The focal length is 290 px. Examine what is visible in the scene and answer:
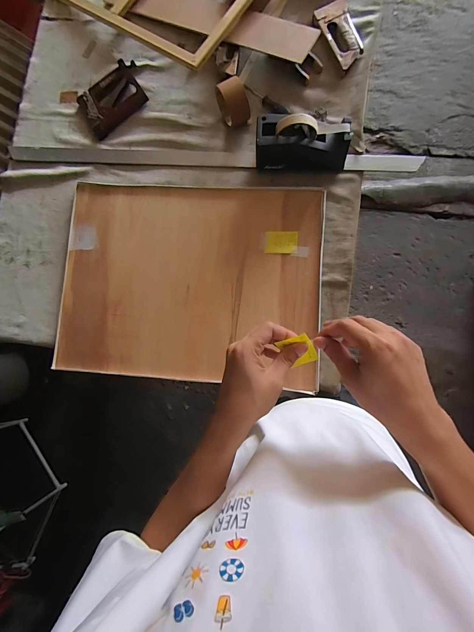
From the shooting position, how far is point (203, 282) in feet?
2.23

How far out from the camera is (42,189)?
29.58 inches

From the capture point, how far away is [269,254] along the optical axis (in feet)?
2.23

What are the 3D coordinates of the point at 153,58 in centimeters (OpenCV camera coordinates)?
(-21.7, -66.8, 75.9)

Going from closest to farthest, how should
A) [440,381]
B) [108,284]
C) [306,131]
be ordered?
[306,131]
[108,284]
[440,381]

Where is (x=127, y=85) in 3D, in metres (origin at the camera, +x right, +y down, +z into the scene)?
(-0.281, -0.593, 0.756)

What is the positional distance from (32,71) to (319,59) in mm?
772

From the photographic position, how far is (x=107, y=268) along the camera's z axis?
70.3 centimetres

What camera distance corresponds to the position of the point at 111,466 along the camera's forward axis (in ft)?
4.73

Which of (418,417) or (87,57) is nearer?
(418,417)

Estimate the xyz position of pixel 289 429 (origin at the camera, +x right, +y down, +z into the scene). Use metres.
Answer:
(0.080, 0.173, 0.446)

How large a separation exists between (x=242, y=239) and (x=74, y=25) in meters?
0.77

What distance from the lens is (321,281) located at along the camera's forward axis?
25.88 inches

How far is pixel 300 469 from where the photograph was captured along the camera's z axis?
1.103ft

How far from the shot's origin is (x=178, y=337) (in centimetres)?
67.7

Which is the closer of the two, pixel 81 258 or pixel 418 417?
pixel 418 417

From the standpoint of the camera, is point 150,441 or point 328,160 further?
point 150,441

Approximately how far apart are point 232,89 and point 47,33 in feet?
1.98

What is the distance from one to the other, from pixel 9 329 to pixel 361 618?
0.84 meters

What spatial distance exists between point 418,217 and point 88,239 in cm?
145.7

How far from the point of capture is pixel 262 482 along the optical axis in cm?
31.5

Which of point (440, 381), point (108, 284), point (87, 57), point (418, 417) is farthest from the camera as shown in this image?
point (440, 381)

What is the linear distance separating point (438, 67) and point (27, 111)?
6.149 feet
